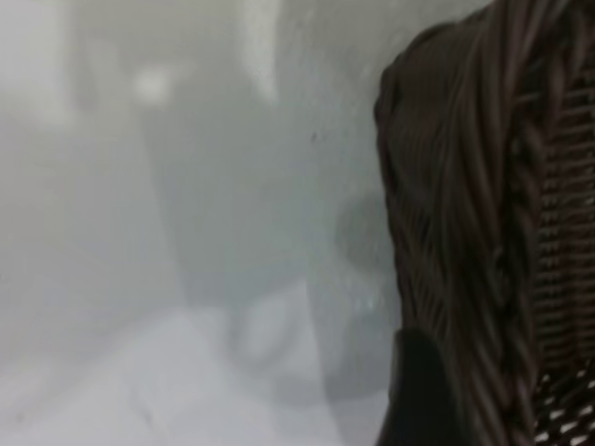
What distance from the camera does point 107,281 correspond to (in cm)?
19.9

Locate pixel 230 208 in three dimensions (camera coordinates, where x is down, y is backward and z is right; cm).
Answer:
(-0.5, -20.5, -2.2)

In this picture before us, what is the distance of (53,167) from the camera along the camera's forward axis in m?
0.185

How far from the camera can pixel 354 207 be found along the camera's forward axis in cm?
21.8

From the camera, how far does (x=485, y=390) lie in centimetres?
12.5

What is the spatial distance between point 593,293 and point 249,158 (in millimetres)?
151

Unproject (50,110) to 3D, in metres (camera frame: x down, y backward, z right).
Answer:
(-0.032, -0.181, -0.070)

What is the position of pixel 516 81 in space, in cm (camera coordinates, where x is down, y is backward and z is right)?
(-2.5, -10.9, 3.8)

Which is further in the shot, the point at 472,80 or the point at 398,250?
the point at 398,250

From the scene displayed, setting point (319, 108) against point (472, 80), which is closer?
point (472, 80)

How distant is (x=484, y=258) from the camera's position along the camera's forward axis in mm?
117

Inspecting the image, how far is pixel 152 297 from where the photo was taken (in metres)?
0.205

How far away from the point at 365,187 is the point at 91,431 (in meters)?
0.123

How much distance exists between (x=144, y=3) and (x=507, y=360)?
0.136 metres

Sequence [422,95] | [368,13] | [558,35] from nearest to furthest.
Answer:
[558,35], [422,95], [368,13]

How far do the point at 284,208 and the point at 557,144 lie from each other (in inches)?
4.08

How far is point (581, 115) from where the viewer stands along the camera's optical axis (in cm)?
22.7

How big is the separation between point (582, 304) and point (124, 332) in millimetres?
176

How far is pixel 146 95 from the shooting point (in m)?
0.188

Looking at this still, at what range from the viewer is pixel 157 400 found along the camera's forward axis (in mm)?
215

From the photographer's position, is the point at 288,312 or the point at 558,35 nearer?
the point at 558,35

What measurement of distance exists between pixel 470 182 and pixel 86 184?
121mm

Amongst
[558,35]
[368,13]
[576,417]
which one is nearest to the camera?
[558,35]
